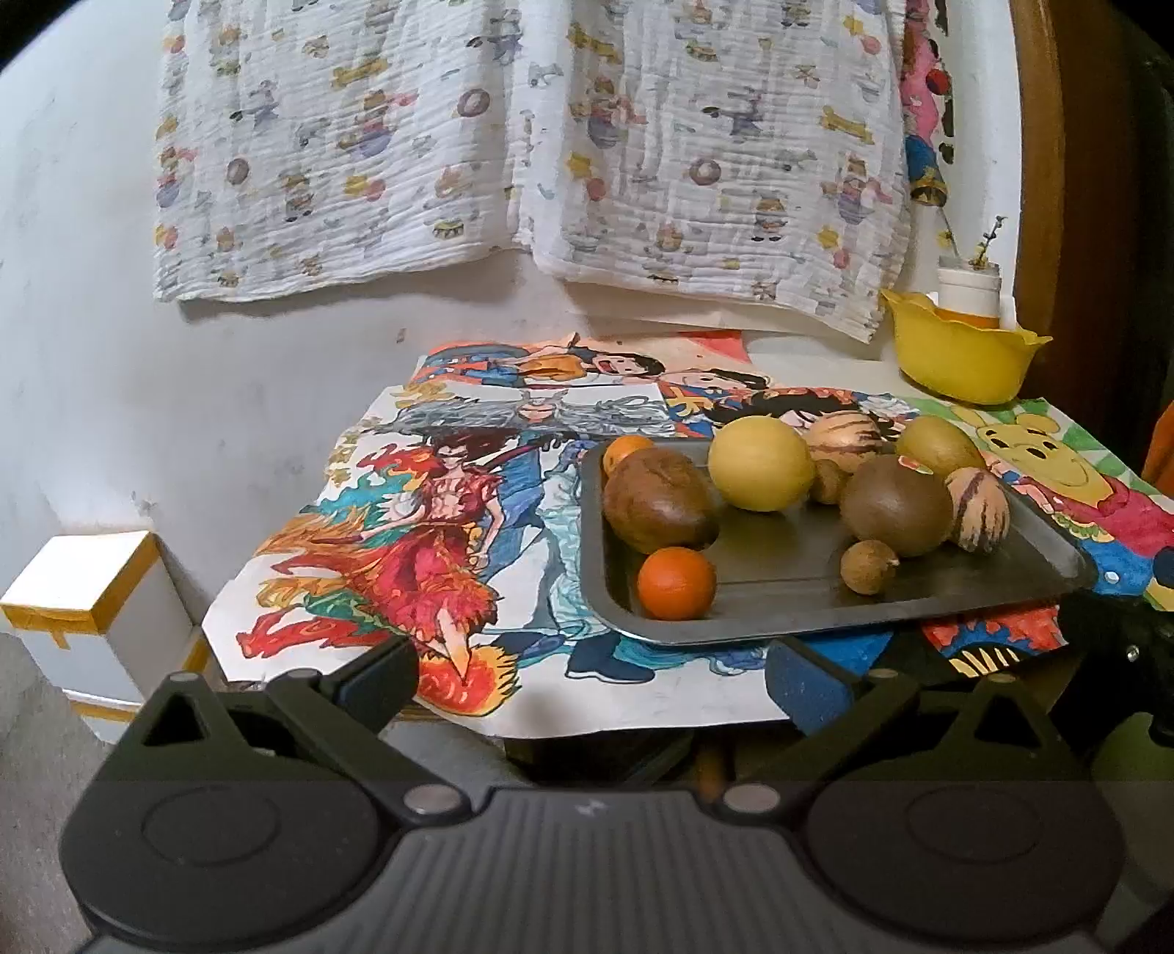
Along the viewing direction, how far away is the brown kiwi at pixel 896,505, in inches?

I'd estimate 9.7in.

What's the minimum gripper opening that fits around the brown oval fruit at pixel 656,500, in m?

Roughly 0.051m.

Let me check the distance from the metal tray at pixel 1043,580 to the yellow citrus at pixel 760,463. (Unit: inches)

7.2in

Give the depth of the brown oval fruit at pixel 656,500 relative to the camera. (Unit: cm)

That's 24.4cm.

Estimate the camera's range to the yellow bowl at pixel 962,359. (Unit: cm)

The camera is 47.5cm from the yellow bowl at pixel 962,359.

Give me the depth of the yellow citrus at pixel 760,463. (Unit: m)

The depth is 0.292m.

